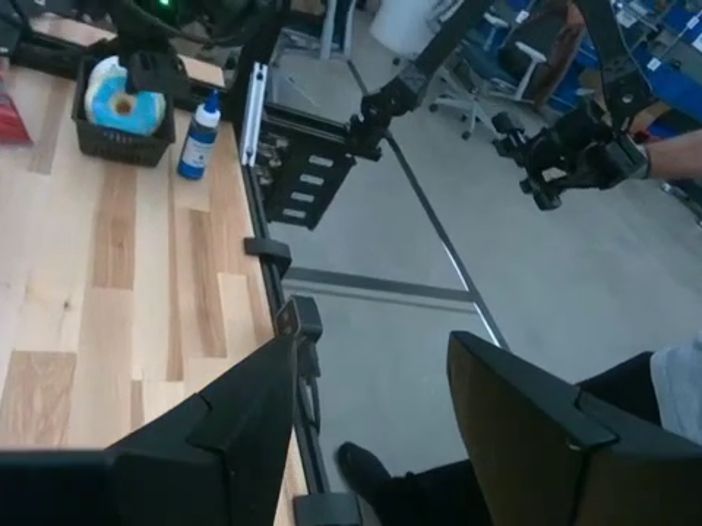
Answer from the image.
Which is closer: the surface at <126, 385>, the surface at <552, 449>?
the surface at <552, 449>
How far is the surface at <552, 449> to the surface at <217, 189>? A rough figure will do.
approx. 62cm
I'd like the distance from the camera to the surface at <369, 231>. A rough figure will do.
approx. 239cm
